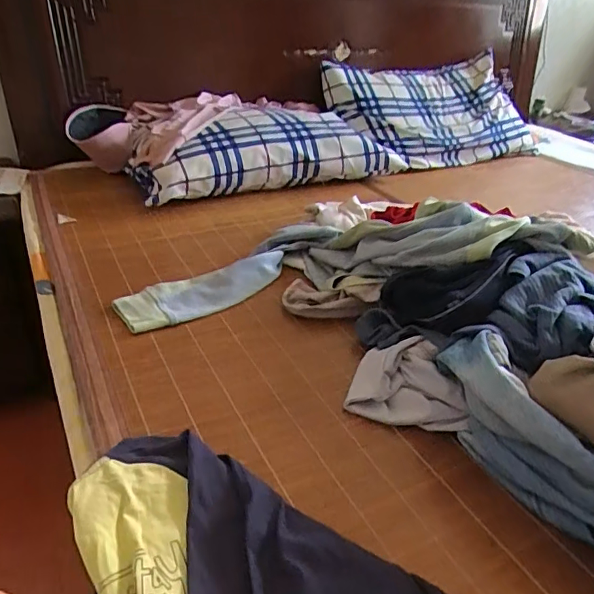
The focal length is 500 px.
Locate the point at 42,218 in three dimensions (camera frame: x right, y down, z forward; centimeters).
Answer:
(-50.9, -15.8, 100.9)

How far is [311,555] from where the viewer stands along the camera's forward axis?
414 mm

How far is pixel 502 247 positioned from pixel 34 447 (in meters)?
1.05

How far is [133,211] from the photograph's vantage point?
3.337 ft

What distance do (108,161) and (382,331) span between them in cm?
78.6

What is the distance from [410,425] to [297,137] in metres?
0.80

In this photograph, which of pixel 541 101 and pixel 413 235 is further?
pixel 541 101

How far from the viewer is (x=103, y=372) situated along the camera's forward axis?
24.95 inches

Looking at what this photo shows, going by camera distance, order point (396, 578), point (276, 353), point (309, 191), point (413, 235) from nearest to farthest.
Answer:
point (396, 578), point (276, 353), point (413, 235), point (309, 191)

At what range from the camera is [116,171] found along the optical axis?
114.8cm

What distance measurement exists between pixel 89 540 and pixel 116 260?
51.3 cm

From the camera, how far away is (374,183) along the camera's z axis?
1.25 m

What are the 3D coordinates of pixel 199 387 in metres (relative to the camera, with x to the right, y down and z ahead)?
(-0.120, 0.112, 0.624)

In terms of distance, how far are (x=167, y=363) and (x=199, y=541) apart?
255mm

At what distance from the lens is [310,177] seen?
1210mm

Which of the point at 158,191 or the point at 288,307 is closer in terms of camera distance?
the point at 288,307

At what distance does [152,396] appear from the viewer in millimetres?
601

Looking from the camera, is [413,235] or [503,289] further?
[413,235]

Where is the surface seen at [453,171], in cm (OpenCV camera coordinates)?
(43.2, -34.7, 138.9)

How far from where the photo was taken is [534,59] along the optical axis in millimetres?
1962

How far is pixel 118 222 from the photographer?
968mm

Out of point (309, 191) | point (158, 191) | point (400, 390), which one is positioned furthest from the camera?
point (309, 191)

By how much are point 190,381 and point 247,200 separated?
22.54 inches
